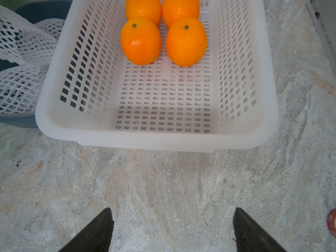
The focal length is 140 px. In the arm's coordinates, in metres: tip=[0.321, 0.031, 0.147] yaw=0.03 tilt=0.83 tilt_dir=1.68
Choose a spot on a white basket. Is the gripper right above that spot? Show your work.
White basket: at (156, 139)
Where the gripper would land: (179, 201)
Offset right in the image: about -0.019 m
Offset up in the image: about 0.061 m
Image right, in the arm's axes = (cos(yaw), sin(yaw)) = (cos(0.03), sin(0.03)) = (1.000, 0.030)
Image up, in the arm's axes = (-sin(yaw), cos(yaw)) = (-0.030, 1.000)
Move = offset right * image right + offset up * image up = -0.019 * (1.000, 0.030) + 0.061 * (-0.030, 1.000) = (-0.021, 0.060) m
New position = tip + move = (0.321, 0.031) + (-0.021, 0.060) = (0.300, 0.091) m
Distance to move = sqrt((-0.021)^2 + 0.060^2) = 0.064 m
Lined up (within 0.02 m)? 0.064 >= 0.02, so no
